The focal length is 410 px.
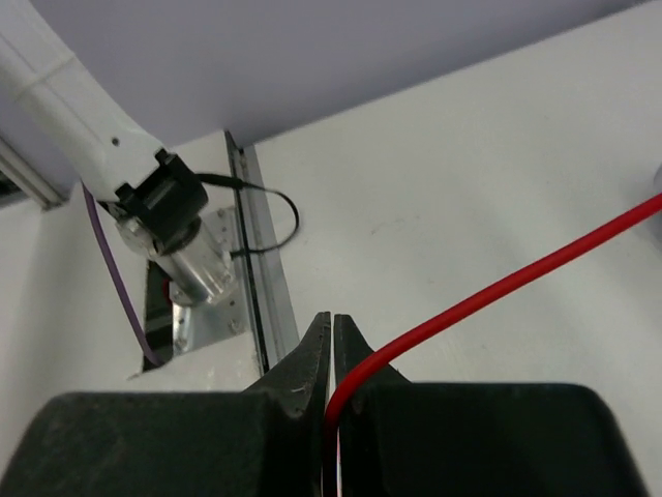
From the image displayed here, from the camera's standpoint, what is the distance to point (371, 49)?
2.067 ft

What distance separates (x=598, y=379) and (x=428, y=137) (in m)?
0.361

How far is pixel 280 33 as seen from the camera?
0.584 metres

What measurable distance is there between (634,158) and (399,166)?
0.268 meters

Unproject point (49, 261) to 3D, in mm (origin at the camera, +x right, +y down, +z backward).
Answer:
(-407, 14, -570)

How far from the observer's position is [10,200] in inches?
27.42

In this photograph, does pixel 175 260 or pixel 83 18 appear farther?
pixel 83 18

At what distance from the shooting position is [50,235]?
1.997 feet

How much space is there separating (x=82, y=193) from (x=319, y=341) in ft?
2.278

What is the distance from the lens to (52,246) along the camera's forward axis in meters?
0.589

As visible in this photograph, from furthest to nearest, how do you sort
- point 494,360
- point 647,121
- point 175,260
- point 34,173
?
point 34,173 > point 647,121 > point 175,260 > point 494,360

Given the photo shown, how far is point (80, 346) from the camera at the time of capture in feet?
1.522

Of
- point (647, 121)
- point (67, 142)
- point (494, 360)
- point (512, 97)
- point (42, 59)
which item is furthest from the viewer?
point (512, 97)

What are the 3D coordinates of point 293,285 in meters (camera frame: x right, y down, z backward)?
(-0.048, 0.037, -0.454)

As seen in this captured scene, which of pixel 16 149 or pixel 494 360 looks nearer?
pixel 494 360

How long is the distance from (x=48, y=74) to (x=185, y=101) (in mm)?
349

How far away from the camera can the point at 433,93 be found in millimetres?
620

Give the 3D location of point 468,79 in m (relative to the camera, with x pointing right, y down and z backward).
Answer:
(0.205, -0.267, -0.626)

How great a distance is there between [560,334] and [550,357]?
24mm

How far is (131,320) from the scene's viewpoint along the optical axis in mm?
447

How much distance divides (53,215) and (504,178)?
668 mm

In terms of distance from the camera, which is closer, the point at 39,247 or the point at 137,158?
the point at 137,158

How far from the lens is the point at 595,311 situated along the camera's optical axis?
0.361 m
